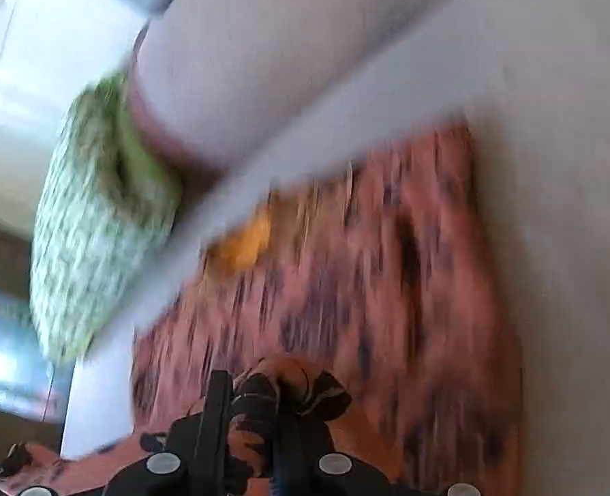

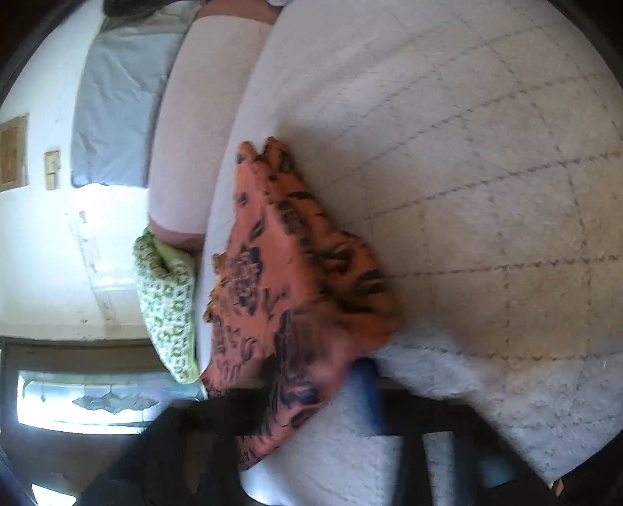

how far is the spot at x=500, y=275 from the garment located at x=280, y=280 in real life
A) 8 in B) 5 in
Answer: B
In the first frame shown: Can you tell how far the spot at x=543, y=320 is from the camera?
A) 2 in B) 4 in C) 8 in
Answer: C
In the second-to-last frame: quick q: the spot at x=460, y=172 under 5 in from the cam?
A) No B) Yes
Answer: A
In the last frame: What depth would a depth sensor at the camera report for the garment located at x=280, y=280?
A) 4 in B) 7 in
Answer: B
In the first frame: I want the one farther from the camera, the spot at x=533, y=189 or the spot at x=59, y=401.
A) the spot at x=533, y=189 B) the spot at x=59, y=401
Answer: B
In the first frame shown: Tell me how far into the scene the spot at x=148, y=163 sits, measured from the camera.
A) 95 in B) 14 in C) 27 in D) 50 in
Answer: C
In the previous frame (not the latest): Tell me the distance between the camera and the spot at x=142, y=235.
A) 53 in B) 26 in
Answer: B
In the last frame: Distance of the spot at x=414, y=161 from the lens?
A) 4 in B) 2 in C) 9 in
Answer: A
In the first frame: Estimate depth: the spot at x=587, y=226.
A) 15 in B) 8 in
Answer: B
